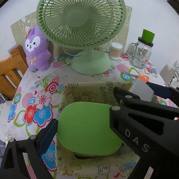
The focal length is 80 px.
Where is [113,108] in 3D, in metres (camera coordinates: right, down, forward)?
(0.018, 0.015, 0.062)

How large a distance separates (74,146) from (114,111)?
7.4 cm

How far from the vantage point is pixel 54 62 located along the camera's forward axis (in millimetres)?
379

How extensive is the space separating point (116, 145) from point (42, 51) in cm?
39.1

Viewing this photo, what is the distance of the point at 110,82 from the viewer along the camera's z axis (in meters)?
0.16

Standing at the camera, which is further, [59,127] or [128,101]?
[59,127]

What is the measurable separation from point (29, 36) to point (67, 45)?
0.23 metres

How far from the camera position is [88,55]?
1.040ft

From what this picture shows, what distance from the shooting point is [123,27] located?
1.026ft

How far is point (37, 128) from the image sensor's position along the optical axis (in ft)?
0.63

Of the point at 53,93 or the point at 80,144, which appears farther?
the point at 53,93

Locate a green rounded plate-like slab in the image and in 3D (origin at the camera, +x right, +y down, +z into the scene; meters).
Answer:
[89,126], at (0.000, 0.047, 0.100)

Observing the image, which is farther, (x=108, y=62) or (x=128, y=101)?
(x=108, y=62)

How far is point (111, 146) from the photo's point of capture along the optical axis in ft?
0.29

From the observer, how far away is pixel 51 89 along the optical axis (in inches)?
10.96

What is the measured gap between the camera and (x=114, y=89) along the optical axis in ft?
0.40

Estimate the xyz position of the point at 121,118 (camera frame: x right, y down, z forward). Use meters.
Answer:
(0.022, 0.020, 0.052)

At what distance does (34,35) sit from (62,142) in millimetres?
397
